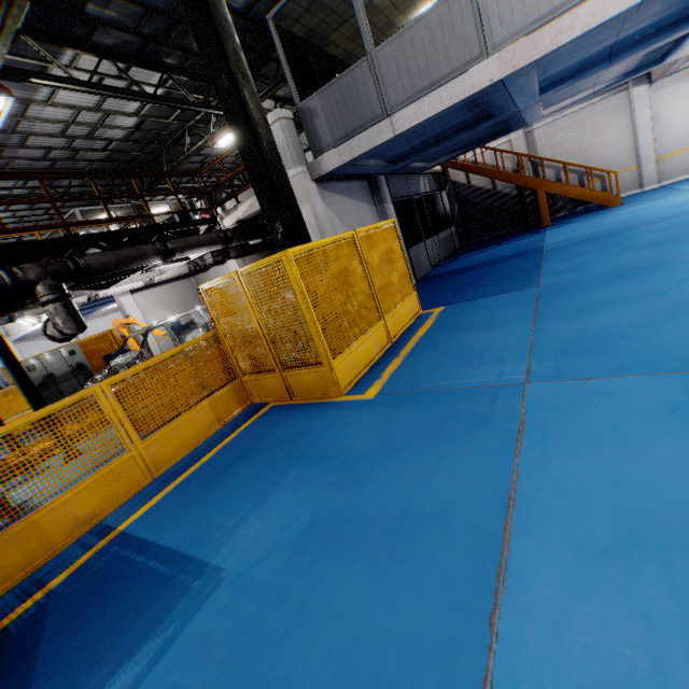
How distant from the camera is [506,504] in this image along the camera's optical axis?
241cm

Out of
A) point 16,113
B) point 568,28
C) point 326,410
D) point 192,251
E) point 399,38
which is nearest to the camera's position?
point 326,410

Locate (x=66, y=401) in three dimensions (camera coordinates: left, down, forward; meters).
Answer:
(3.28, 0.67, 4.05)

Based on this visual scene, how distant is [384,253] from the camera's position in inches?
280

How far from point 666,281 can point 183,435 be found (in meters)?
7.46

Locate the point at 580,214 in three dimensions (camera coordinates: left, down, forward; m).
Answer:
(-9.72, -5.33, 14.16)

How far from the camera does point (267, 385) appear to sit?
5.92 metres

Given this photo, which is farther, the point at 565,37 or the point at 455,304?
the point at 455,304

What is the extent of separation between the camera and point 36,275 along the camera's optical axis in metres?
6.33

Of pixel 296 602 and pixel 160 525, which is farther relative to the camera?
pixel 160 525

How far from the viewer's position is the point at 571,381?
3516 mm

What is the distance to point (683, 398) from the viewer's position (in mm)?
2768

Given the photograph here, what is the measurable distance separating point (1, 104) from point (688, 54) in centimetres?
1846

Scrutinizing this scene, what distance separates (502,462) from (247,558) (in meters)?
2.21

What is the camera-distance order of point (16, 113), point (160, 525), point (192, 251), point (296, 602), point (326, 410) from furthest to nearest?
point (16, 113)
point (192, 251)
point (326, 410)
point (160, 525)
point (296, 602)

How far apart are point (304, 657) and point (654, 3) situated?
9.11m

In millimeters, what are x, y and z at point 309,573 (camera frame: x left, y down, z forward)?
(248, 1623, 2443)

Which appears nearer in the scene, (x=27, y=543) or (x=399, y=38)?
(x=27, y=543)

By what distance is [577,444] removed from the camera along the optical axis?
2707mm

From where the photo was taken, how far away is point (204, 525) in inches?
133

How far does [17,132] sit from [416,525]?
16761 millimetres

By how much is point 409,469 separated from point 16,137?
54.9 ft

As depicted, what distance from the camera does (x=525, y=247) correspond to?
11578 mm
